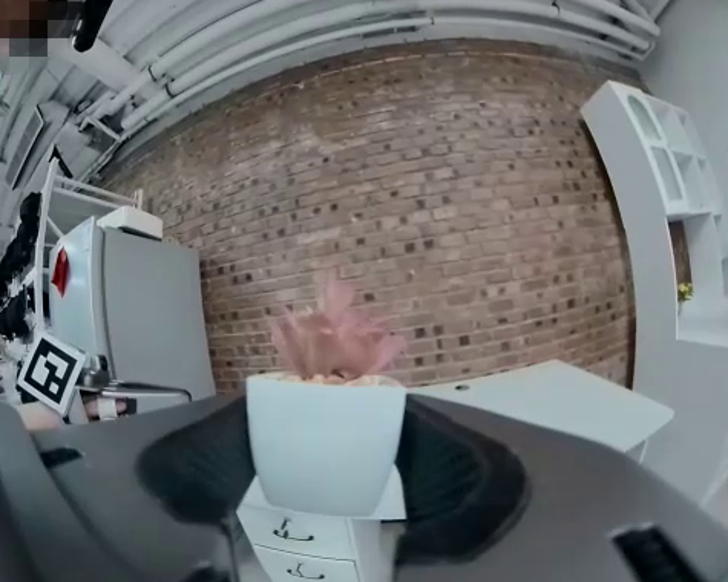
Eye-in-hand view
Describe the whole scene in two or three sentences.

A white pot with a pink plant is held between the dark jaws of a gripper in front of a brick wall. Behind it are a white desk and a white cabinet with drawers, with a white shelf unit on the right and a grey, fridge-like cabinet on the left. White pipes run along the top of the room.

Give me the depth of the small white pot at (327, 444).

74 millimetres

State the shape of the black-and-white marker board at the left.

Square

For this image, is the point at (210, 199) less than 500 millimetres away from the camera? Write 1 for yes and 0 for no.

0

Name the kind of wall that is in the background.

A brown brick wall

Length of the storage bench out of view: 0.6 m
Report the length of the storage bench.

0.6 m

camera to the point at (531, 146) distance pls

904 millimetres

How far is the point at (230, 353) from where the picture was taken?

1019 millimetres

